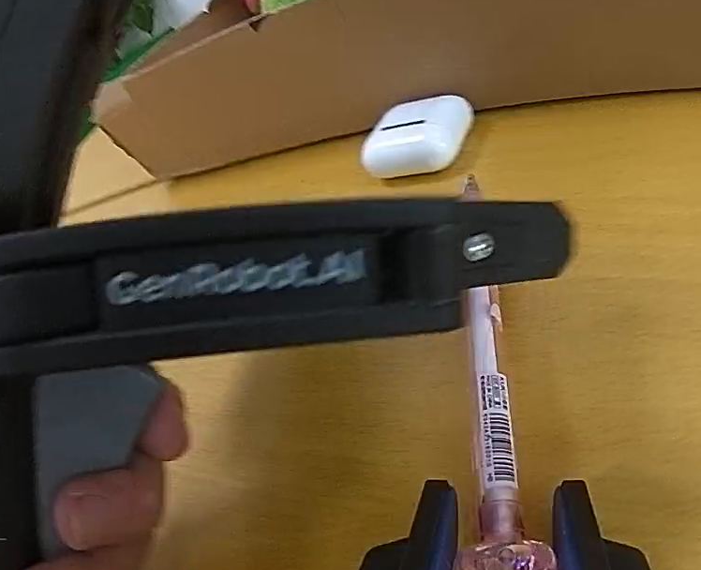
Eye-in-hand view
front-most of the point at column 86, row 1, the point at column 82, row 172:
point at column 86, row 1
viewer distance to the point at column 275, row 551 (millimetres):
151
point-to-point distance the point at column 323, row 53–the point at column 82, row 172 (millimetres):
470
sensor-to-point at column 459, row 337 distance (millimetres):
170
